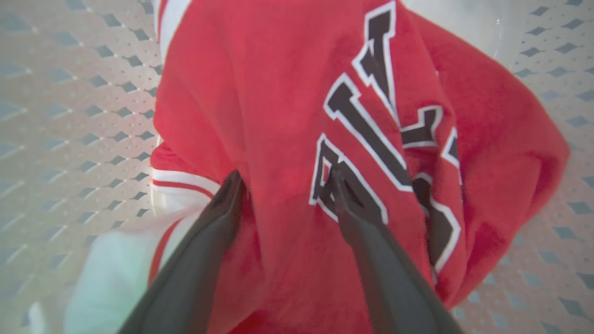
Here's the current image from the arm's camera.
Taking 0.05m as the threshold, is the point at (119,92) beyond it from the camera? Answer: Yep
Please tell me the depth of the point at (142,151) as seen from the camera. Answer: About 0.132m.
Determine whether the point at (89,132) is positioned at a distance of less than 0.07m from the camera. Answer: Nope
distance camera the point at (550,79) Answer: The depth is 0.104m.
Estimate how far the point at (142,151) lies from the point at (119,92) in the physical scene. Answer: Looks like 0.038m.
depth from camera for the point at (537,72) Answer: Somewhere near 0.110m.
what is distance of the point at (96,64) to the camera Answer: Its depth is about 0.093m.
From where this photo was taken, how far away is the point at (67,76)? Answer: Depth: 0.083m.
